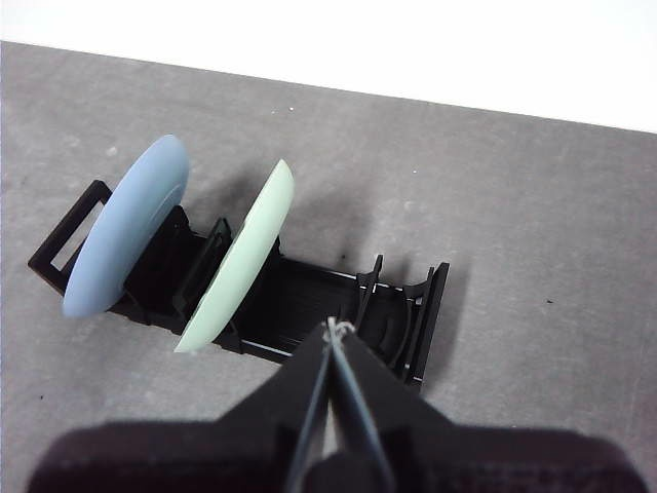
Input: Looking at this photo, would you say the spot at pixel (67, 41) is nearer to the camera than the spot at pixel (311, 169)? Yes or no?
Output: no
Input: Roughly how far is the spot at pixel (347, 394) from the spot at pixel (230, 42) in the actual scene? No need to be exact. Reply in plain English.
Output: I'd say 69 cm.
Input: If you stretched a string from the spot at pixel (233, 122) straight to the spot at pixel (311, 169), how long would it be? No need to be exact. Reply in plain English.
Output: Roughly 15 cm.
